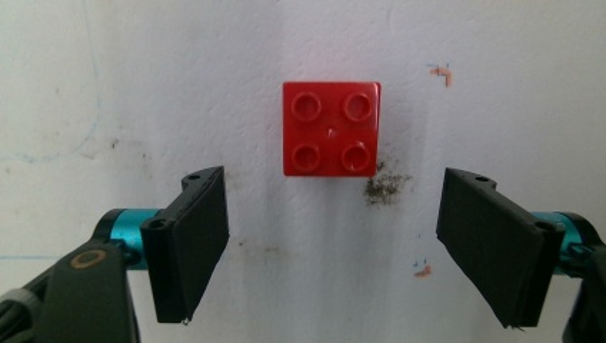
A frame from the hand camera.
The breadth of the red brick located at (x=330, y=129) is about 3.0 centimeters.
